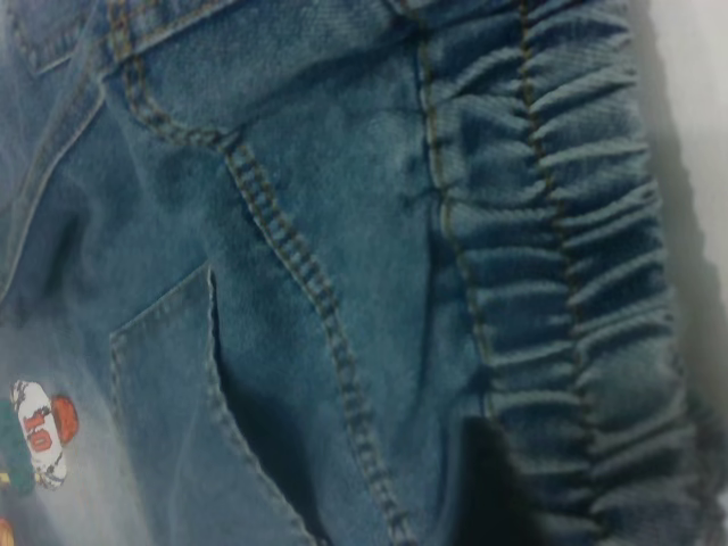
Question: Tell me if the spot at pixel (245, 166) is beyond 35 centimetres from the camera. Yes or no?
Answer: no

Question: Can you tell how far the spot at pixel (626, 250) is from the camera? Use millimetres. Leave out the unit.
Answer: 122

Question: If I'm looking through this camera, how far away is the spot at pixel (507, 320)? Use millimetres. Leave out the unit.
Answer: 132

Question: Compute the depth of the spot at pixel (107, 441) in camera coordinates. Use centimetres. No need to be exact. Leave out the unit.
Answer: 31

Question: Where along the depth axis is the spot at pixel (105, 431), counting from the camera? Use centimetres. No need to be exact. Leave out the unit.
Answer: 31

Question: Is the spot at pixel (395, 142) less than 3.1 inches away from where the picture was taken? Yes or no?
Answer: no

